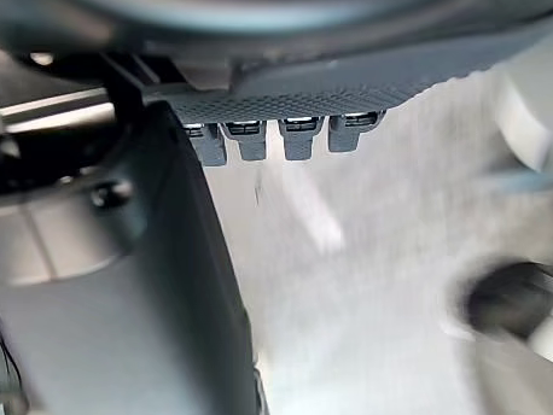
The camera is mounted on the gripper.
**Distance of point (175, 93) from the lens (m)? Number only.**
0.067

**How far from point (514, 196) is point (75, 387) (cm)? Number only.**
74.5

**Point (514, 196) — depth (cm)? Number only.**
65.0

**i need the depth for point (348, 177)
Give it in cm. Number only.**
71.6

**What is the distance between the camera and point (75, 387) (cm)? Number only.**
6.1

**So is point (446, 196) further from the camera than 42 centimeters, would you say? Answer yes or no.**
yes

